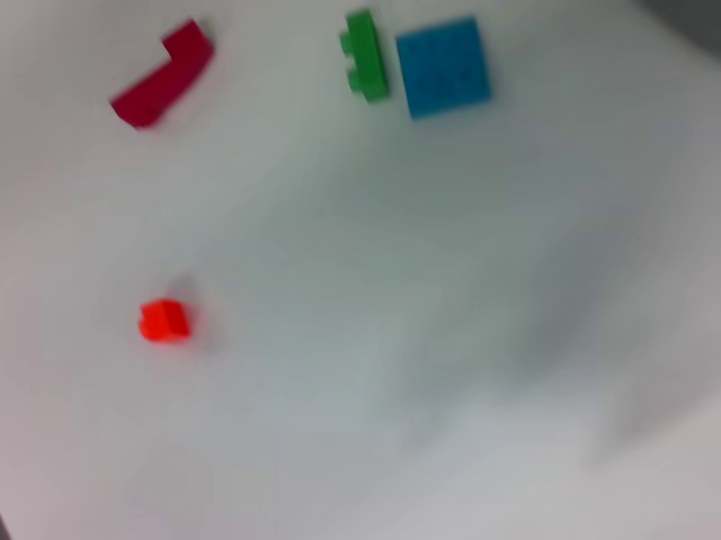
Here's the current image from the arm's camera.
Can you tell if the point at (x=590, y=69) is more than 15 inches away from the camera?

no

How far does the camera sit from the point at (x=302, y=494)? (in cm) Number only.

26.1

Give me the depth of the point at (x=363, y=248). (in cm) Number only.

27.0

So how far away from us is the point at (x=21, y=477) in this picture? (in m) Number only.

0.281

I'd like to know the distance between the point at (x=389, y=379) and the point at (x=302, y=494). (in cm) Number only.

5.4

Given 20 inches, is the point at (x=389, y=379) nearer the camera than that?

yes

